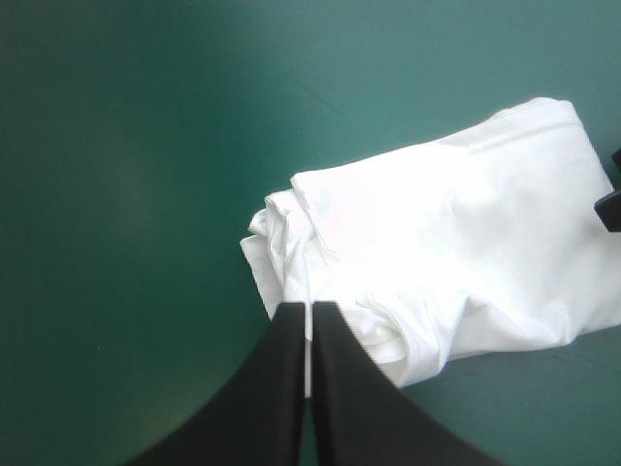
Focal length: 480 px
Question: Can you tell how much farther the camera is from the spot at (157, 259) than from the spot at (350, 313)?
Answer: approximately 11 cm

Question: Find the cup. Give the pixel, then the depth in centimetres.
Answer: I can't tell, because I don't see any cup.

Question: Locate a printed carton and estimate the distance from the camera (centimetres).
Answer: This image doesn't seem to have a printed carton in it.

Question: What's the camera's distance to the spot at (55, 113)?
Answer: approximately 49 cm

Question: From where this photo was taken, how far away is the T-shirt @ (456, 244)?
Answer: approximately 36 cm

